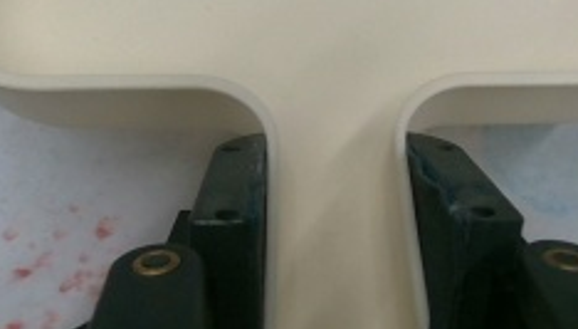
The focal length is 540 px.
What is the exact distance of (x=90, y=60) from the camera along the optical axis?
0.395 feet

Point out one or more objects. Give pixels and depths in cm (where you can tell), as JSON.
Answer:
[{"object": "table", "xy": [30, 263], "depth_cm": 14.5}, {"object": "faint blue ring", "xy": [574, 162]}]

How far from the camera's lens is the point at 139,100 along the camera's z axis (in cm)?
9.8

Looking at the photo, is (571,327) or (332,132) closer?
(571,327)

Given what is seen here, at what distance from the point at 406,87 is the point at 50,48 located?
0.08 metres

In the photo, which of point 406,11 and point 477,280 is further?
point 406,11

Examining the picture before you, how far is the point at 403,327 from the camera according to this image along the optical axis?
0.09m

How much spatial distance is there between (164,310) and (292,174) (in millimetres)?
55

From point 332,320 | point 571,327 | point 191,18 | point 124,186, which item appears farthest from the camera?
point 124,186

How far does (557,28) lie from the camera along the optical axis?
12.2cm

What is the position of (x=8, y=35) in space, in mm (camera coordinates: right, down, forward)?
(-61, -28, 121)

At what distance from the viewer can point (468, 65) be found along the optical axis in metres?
0.12

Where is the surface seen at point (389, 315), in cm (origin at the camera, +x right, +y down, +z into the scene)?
(1.8, 2.7, 9.2)

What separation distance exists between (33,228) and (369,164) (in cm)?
9.7

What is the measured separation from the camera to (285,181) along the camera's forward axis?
4.22 inches

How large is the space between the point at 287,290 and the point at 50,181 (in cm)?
8.7

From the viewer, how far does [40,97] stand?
9.6 centimetres

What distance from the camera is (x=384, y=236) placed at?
0.10m
